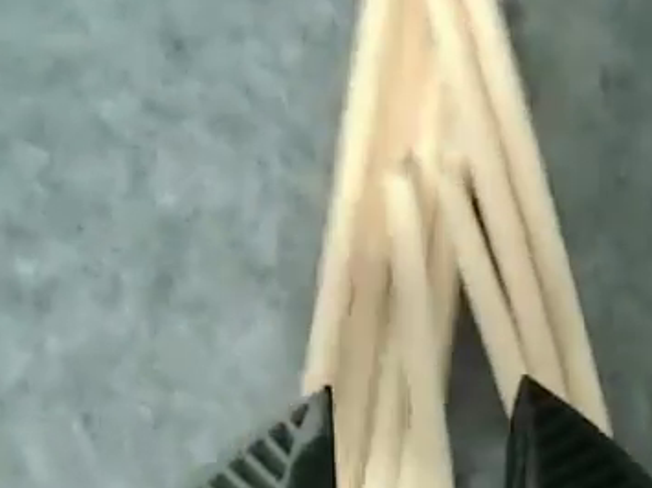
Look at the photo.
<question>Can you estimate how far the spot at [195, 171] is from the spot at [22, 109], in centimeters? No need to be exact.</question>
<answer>3 centimeters</answer>
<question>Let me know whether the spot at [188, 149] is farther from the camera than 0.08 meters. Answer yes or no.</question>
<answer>yes</answer>
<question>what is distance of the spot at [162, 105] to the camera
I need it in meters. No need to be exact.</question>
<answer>0.14 meters</answer>
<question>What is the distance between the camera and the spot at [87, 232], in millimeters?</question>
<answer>142 millimeters</answer>
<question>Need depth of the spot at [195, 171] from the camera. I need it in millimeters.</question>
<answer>140 millimeters</answer>
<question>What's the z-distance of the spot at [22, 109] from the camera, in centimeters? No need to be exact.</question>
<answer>14 centimeters</answer>
